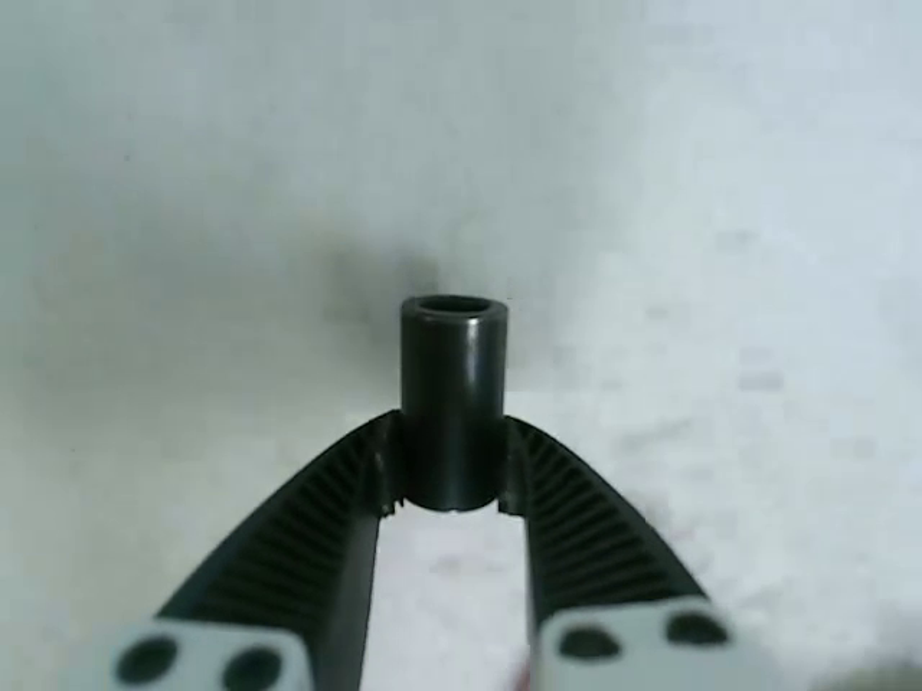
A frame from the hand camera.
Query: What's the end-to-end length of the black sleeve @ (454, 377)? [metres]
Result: ~0.039 metres
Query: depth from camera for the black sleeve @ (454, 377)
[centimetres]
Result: ~11.0 centimetres
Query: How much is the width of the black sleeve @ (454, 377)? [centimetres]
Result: ~1.9 centimetres
